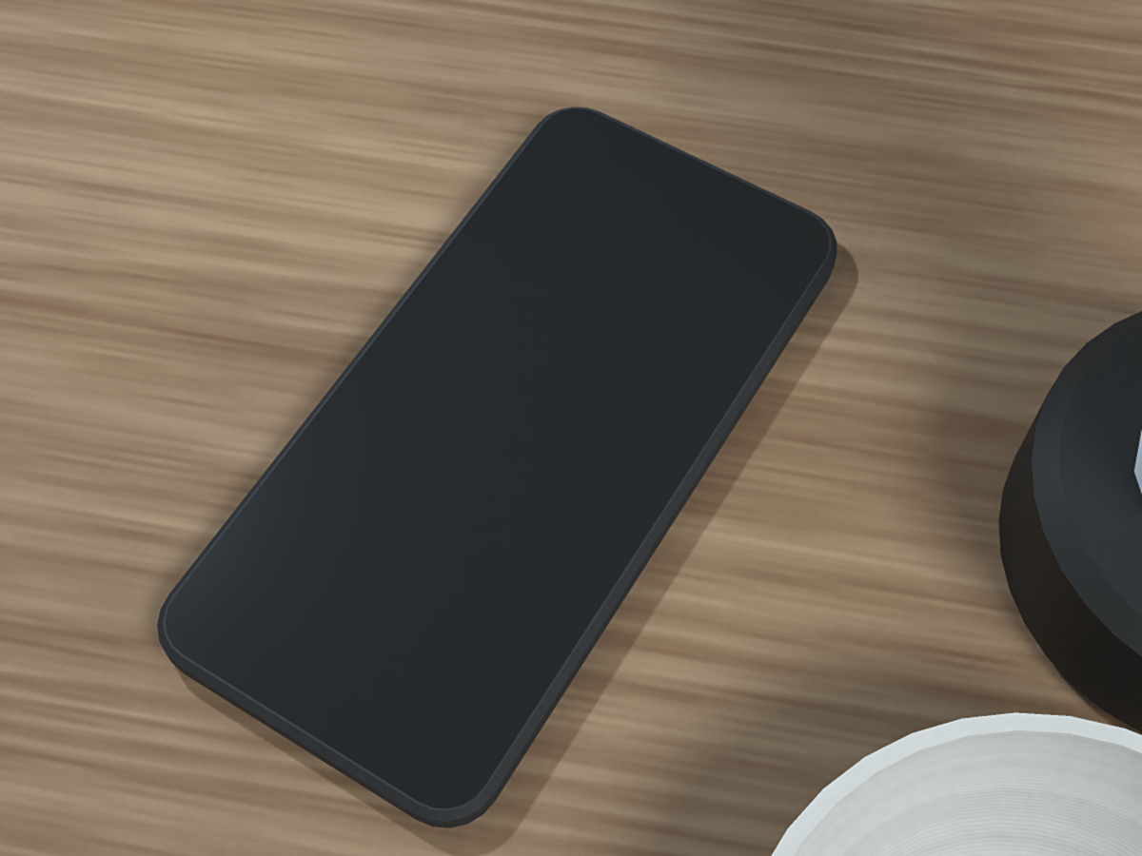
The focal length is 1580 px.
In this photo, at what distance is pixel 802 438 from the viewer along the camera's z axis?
1.082 ft

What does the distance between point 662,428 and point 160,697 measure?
0.368 ft

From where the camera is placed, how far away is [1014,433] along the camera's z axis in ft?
1.082

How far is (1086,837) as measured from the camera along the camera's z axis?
10.92 inches

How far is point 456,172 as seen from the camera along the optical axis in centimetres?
36.3

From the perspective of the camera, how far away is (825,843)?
10.47 inches

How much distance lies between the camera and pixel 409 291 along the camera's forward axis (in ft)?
1.112

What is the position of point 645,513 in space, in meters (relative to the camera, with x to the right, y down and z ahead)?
(0.015, 0.017, 0.313)

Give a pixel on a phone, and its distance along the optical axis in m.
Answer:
(499, 464), 0.319 m

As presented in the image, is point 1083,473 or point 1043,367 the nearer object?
point 1083,473

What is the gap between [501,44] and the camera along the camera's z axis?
0.381 metres

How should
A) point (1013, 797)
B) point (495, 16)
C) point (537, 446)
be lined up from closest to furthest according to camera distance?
1. point (1013, 797)
2. point (537, 446)
3. point (495, 16)

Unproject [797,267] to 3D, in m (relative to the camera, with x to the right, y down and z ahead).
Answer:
(0.049, -0.035, 0.340)

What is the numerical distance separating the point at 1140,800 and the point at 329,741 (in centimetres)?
14.4

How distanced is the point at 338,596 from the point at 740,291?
107 mm

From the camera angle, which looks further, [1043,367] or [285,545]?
[1043,367]

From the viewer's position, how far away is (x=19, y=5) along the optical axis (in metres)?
0.389

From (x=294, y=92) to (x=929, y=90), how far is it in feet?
0.493
